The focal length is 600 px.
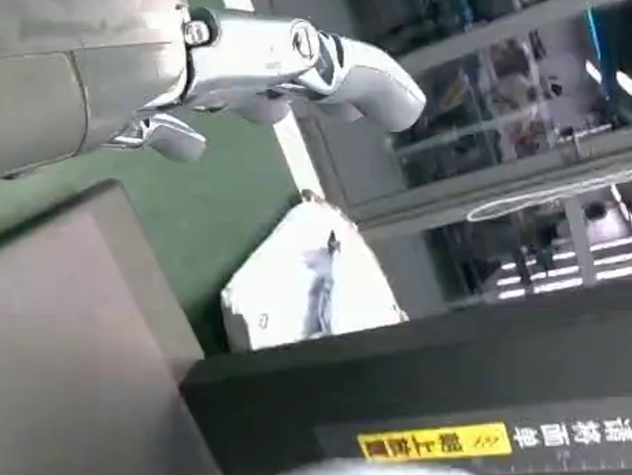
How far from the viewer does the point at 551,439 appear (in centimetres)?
37.0

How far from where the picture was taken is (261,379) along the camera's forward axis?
0.42 meters

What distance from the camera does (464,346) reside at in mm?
364

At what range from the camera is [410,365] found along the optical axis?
379 millimetres

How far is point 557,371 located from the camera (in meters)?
0.35

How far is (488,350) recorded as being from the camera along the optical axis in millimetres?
360

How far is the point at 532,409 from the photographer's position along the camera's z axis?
14.40 inches
